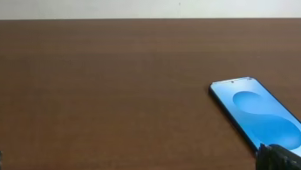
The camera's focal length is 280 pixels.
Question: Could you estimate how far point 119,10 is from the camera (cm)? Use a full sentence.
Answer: In this image, the depth of point 119,10 is roughly 60.6 cm.

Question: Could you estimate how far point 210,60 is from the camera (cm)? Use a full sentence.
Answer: In this image, the depth of point 210,60 is roughly 48.9 cm.

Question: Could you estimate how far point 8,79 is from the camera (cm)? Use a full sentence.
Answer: In this image, the depth of point 8,79 is roughly 42.2 cm.

